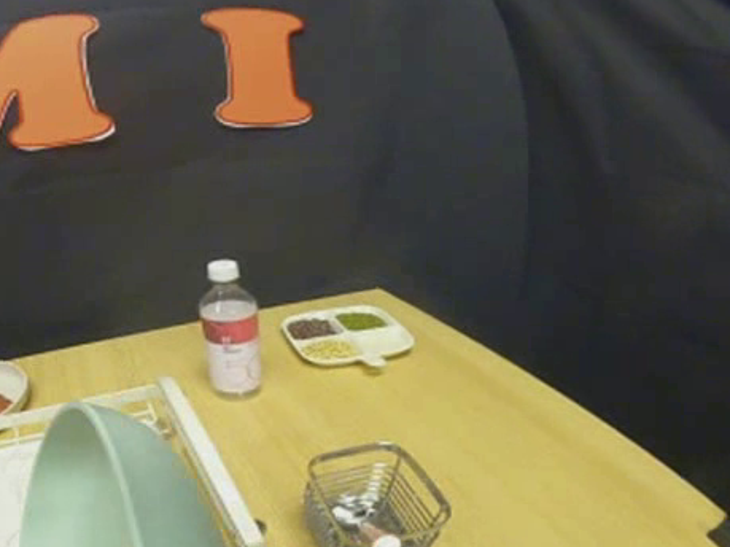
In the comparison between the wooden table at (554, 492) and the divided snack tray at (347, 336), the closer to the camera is the wooden table.
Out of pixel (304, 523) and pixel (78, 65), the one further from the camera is pixel (78, 65).
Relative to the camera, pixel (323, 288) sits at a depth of 975mm.
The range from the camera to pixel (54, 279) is 705mm.
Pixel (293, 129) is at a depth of 825mm.
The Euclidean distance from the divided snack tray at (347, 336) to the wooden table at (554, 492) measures 359mm.
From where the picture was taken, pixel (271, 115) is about 797mm away.
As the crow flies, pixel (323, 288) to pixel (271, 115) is 375mm.
